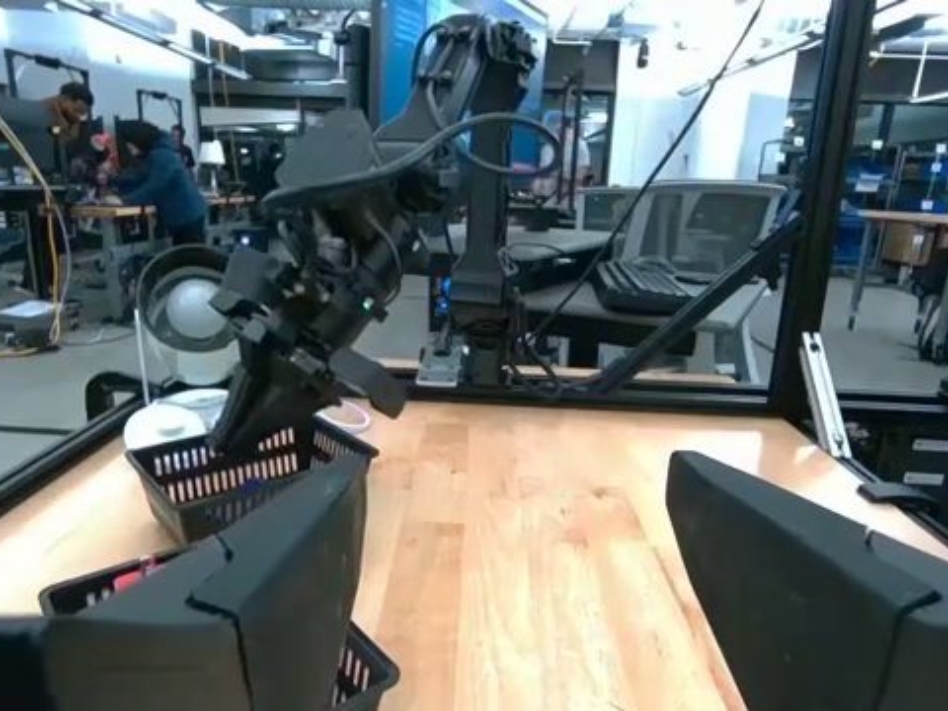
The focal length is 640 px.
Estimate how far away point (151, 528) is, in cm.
47.5
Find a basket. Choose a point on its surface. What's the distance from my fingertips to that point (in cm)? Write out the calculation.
Where the fingertips would meet: pixel (515, 473), depth ≈ 11.0 cm
Basket: pixel (299, 447), depth ≈ 55.9 cm
Forward = object depth - fingertip depth = 55.9 - 11.0 = 44.9 cm
Right of the fingertips ≈ -14.7 cm
Down from the fingertips ≈ 5.5 cm
Distance = √(forward² + right² + down²) = √(44.9² + (-14.7)² + 5.5²) = 47.6 cm
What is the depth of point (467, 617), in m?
0.390
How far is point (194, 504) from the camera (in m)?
0.411
